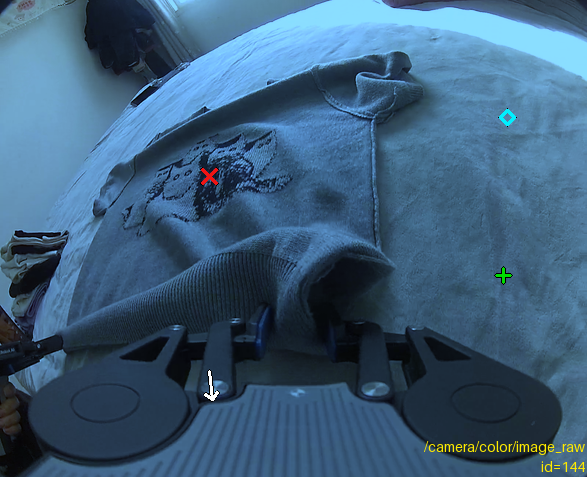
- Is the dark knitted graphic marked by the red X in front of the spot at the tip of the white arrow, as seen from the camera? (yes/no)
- no
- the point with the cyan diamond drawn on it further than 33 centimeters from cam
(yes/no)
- no
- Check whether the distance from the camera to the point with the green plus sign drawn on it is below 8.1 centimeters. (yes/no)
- no
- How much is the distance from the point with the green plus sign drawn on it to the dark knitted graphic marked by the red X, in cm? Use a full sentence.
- As the crow flies, the point with the green plus sign drawn on it to the dark knitted graphic marked by the red X is 30.7 centimeters.
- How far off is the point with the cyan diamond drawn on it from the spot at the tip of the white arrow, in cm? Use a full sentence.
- The spot at the tip of the white arrow and the point with the cyan diamond drawn on it sit about 30.0 centimeters from each other.
